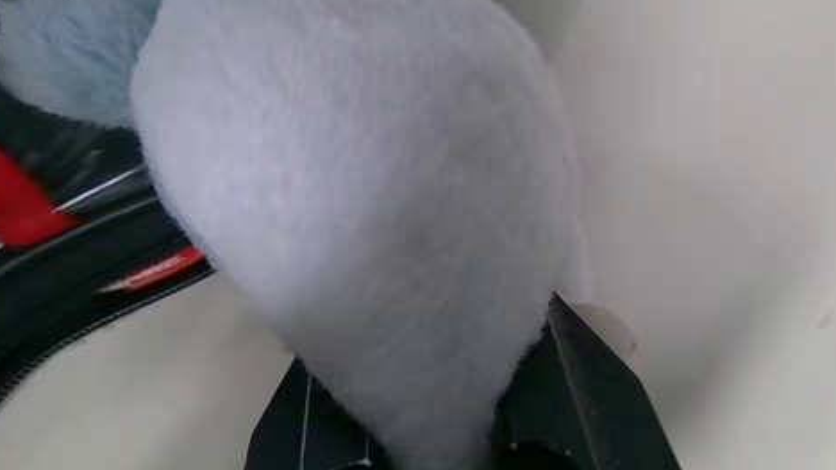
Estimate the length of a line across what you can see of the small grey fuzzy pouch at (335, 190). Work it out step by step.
Physical span ≈ 3.8 cm
Edge pixels: (241, 285), (510, 16)
Apparent span = √((510 - 241)² + (285 - 16)²) = 380 px
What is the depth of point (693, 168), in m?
0.154
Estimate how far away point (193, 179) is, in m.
0.063
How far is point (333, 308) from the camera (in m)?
0.060
